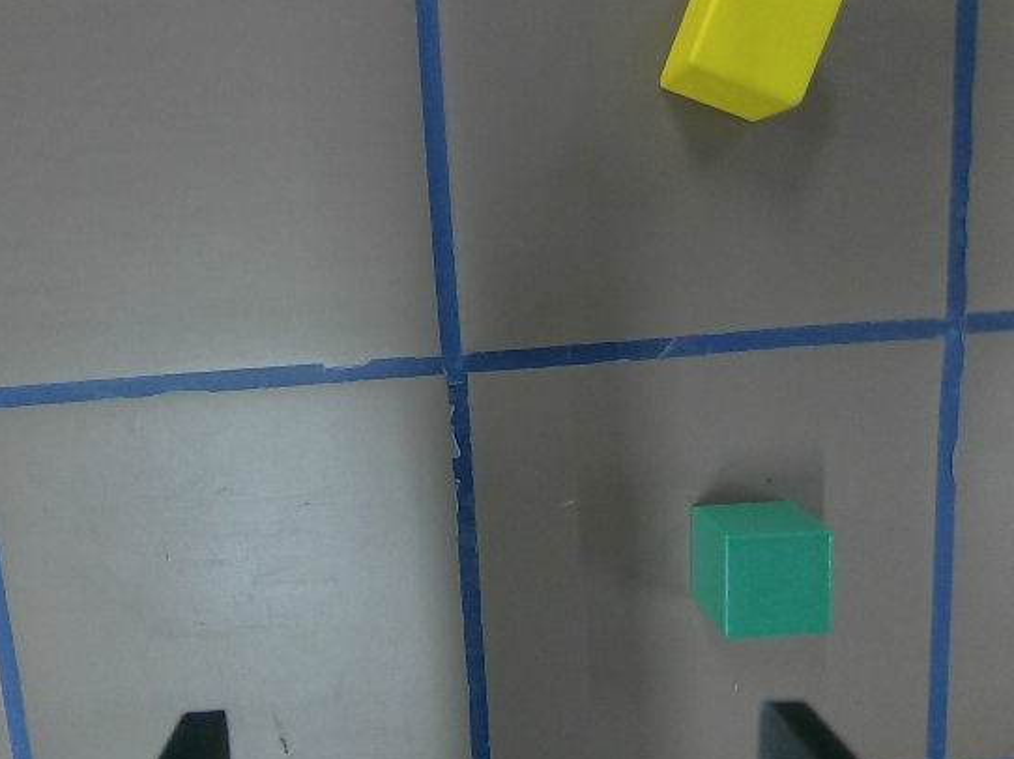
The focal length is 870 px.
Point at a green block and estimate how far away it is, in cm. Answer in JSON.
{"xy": [762, 556], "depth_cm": 38.4}
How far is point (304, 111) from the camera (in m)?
0.40
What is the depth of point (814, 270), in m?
0.41
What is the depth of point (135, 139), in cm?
40.0
